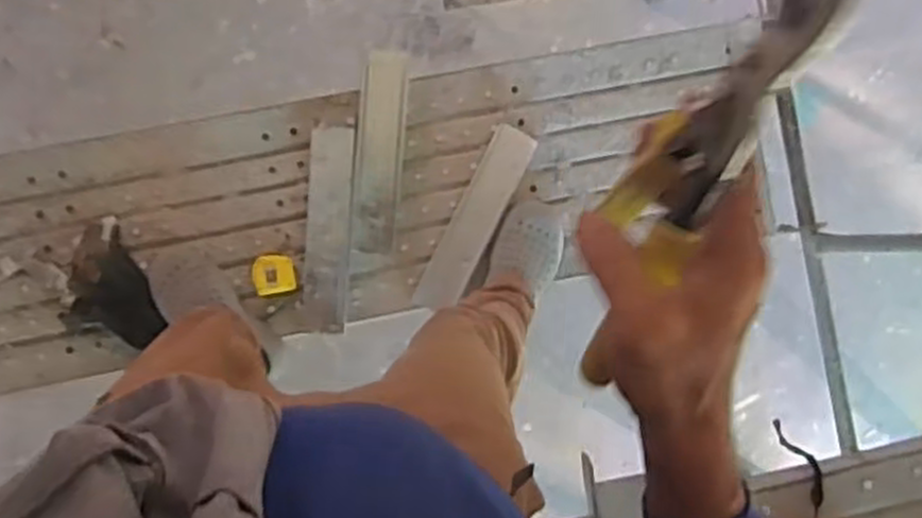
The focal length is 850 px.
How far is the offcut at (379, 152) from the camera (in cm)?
154.9
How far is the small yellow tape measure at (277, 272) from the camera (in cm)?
152.5
